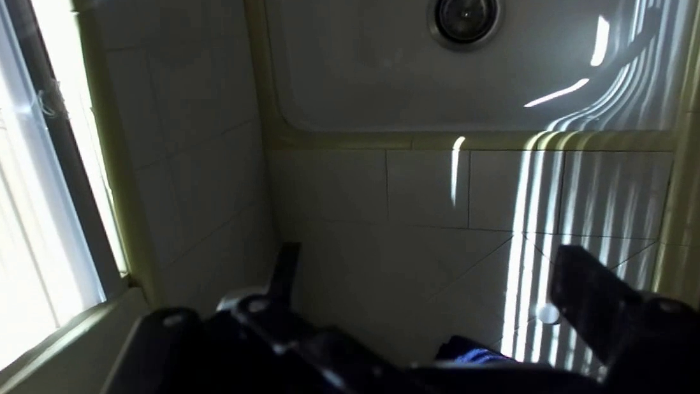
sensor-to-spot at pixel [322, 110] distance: 689 mm.
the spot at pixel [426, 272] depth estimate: 664 mm.
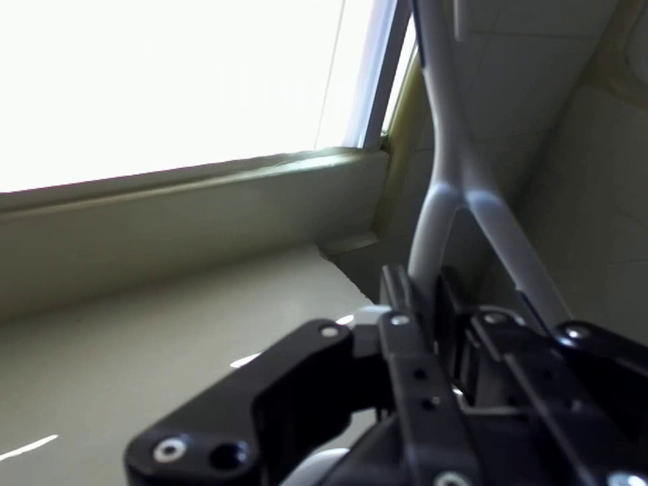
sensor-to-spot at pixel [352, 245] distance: 495 mm.
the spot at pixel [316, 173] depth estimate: 419 mm.
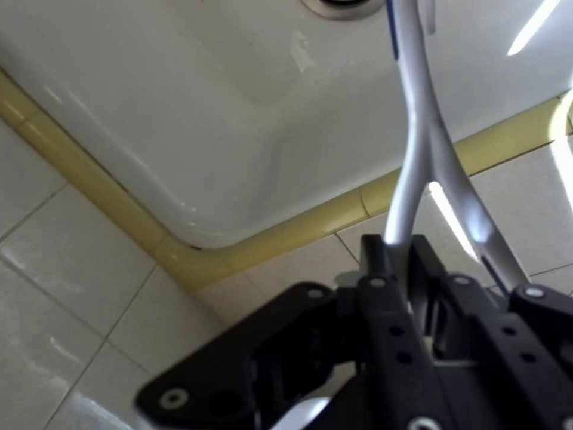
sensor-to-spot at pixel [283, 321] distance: 107 mm.
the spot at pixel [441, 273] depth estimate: 132 mm.
